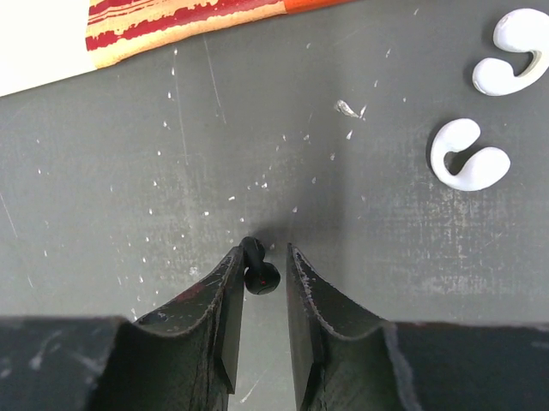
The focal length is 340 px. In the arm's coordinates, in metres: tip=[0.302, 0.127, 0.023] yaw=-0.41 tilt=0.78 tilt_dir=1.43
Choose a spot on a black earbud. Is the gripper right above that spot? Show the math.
Black earbud: pixel (262, 276)
Going straight down, the gripper lands at: (269, 250)
Error right in the picture: about 0.000 m
Error up in the picture: about -0.009 m
Picture right, in the arm's axes = (cos(yaw), sin(yaw)) = (cos(-0.41), sin(-0.41)) = (0.917, -0.399)
Picture up, in the arm's axes = (-sin(yaw), cos(yaw)) = (0.399, 0.917)
Move = error right * picture right + error up * picture up = 0.000 * (0.917, -0.399) + (-0.009) * (0.399, 0.917) = (-0.004, -0.008) m
Target = tip + move = (0.302, 0.127) + (-0.004, -0.008) = (0.298, 0.119) m
Length of the move = sqrt((-0.004)^2 + (-0.008)^2) = 0.009 m
Lined up (within 0.02 m)? 0.009 < 0.02, so yes
